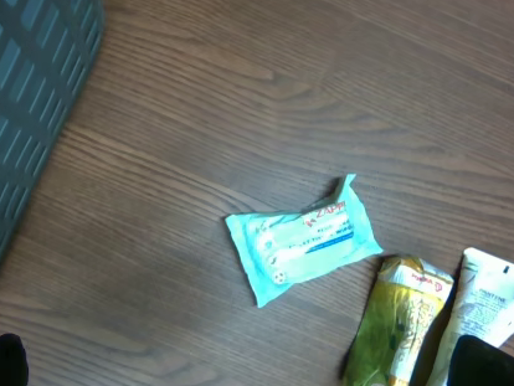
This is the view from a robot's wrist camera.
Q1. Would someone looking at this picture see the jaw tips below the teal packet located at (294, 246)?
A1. Yes.

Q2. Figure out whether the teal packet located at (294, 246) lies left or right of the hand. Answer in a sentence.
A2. The side of the gripper that the teal packet located at (294, 246) is on is the right.

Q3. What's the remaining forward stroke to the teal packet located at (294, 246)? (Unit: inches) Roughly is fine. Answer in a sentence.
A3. Looking down the gripper's axis, the fingertips are behind the teal packet located at (294, 246) by 9in.

